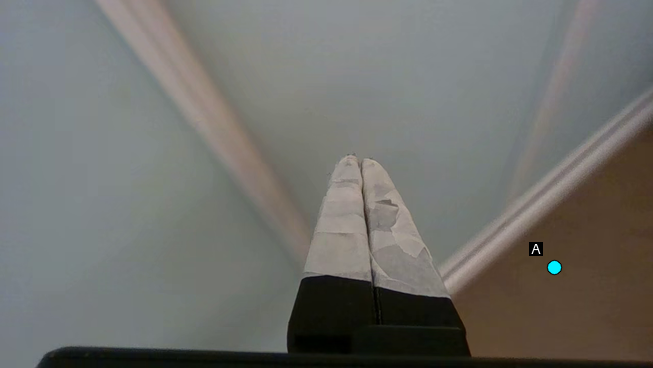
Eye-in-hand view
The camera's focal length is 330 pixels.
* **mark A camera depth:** 85.4 cm.
